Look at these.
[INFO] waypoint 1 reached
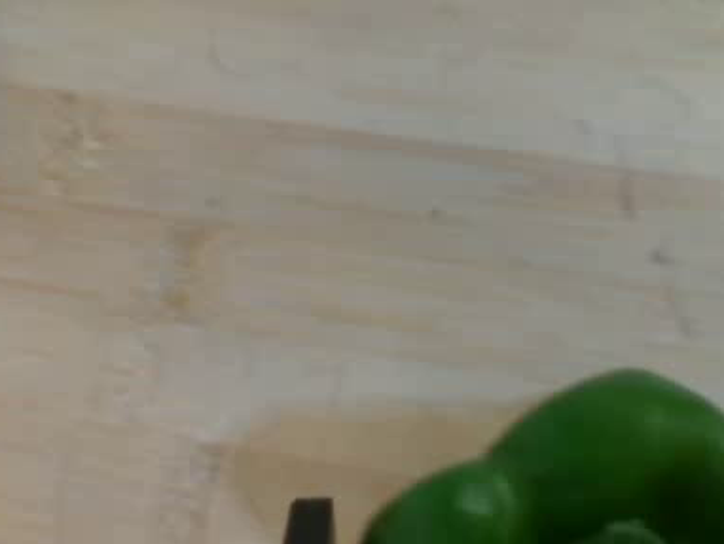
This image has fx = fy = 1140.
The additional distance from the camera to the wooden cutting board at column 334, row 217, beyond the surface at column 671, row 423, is 8.3 centimetres.
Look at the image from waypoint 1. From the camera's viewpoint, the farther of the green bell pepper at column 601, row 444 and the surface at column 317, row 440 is the surface at column 317, row 440.
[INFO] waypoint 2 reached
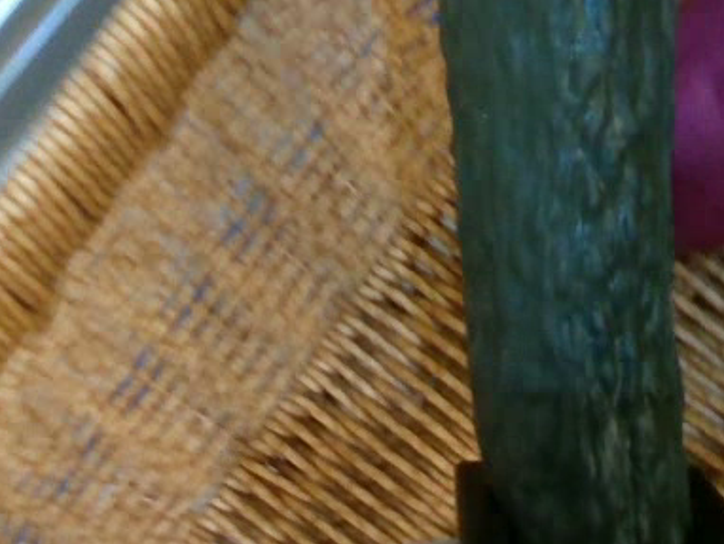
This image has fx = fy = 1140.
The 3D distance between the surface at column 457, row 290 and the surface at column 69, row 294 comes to 8.7 centimetres.
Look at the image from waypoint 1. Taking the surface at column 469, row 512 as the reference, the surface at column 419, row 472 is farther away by 7.1 centimetres.
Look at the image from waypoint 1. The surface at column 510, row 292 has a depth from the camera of 23.7 centimetres.
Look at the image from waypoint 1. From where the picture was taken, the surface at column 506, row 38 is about 25.0 centimetres away.
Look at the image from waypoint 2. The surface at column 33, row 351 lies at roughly 23.2 centimetres from the camera.
